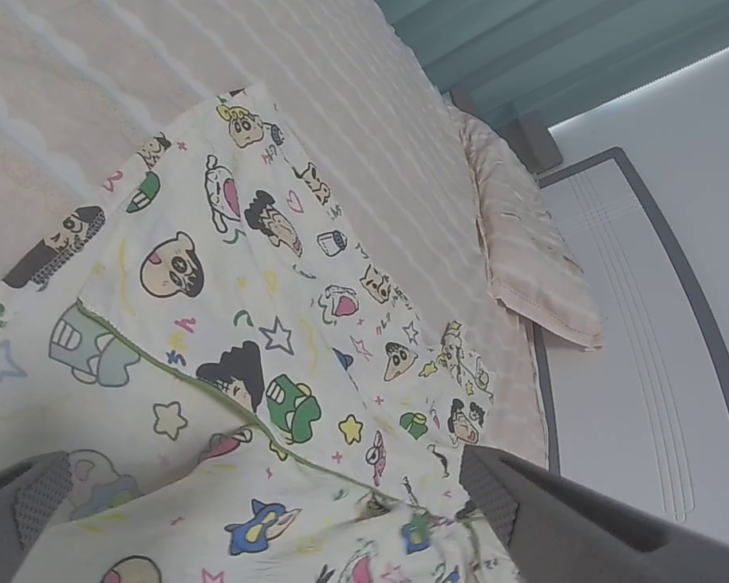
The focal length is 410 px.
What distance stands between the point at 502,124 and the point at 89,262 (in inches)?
71.60

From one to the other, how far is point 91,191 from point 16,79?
82 mm

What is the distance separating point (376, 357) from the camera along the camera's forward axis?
0.385 metres

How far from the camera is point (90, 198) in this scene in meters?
0.187

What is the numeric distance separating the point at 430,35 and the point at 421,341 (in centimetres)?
132.9

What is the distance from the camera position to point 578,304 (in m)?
0.990

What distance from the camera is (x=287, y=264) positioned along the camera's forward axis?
31.1 cm

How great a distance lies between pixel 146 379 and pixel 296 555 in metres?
0.147

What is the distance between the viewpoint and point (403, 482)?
0.363 metres

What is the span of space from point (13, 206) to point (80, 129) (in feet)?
0.224

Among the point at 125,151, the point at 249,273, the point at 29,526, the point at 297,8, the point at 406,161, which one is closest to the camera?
the point at 29,526

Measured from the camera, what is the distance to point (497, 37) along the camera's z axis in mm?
1367

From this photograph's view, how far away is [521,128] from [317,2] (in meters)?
1.200

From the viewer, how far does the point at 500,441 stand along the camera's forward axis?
0.660 m

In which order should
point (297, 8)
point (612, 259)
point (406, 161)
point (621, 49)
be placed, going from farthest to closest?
point (621, 49) > point (612, 259) > point (406, 161) > point (297, 8)

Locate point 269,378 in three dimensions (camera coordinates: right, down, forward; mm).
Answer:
(-60, 57, 260)

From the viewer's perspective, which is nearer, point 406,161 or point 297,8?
point 297,8

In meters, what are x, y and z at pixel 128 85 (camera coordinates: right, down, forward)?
(-0.155, -0.141, 0.228)

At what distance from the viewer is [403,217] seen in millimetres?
570

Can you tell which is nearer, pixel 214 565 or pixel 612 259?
pixel 214 565

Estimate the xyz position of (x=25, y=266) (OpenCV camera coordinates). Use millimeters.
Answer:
(-156, -9, 150)

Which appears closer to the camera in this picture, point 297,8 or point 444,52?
point 297,8

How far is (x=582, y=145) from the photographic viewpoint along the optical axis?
146.2 centimetres
